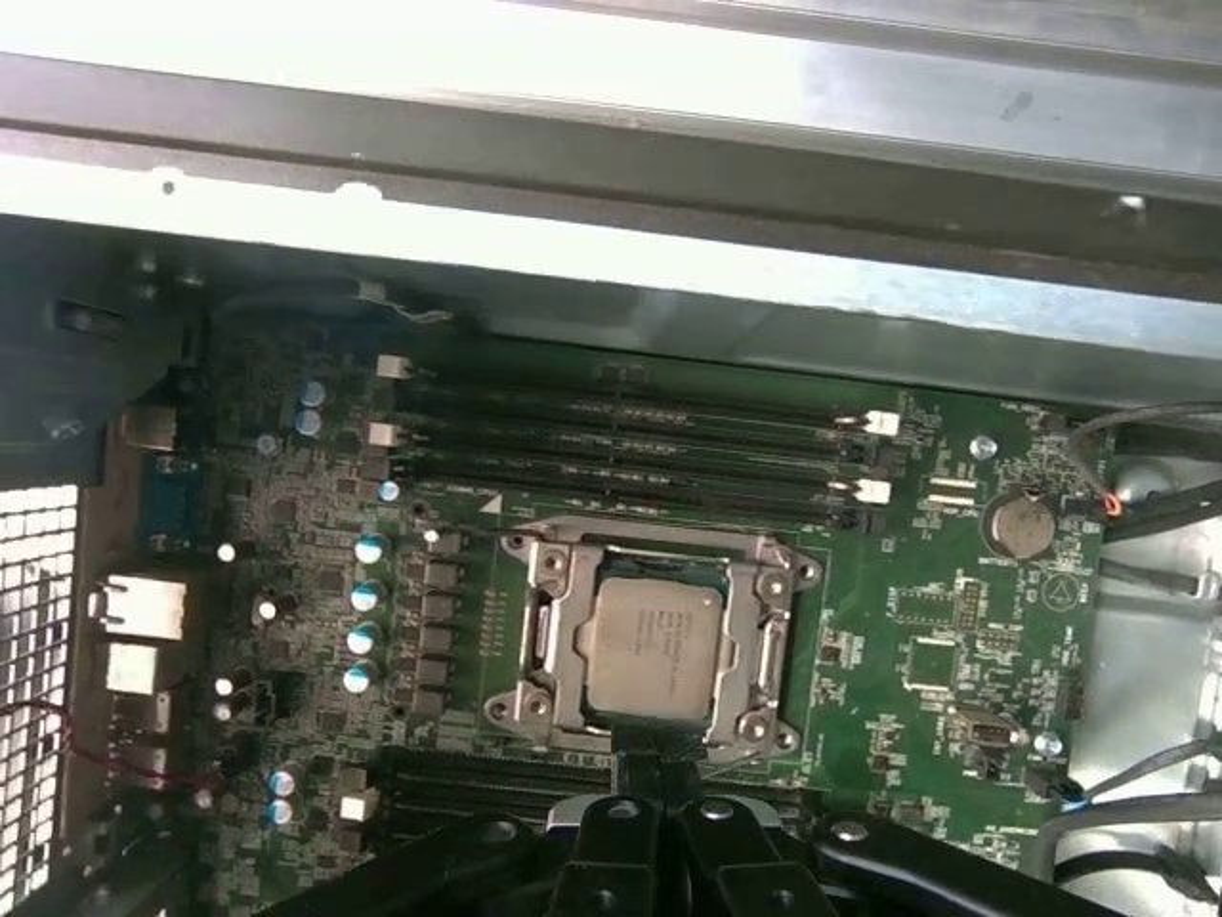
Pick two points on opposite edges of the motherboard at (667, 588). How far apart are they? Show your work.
True size ≈ 29.1 cm
Endpoints: (214, 617), (1096, 561)
Size in the image = sqrt((1096 - 214)^2 + (617 - 561)^2) = 884 px
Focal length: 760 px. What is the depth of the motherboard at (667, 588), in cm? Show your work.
Distance = focal length * true size / size in the image = 760 * 29.1 / 884 = 25.0 cm
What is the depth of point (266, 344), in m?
0.242
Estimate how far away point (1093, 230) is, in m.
0.093
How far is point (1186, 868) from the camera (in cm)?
26.1
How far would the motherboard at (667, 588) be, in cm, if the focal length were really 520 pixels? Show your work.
Distance = focal length * true size / size in the image = 520 * 29.1 / 884 = 17.1 cm
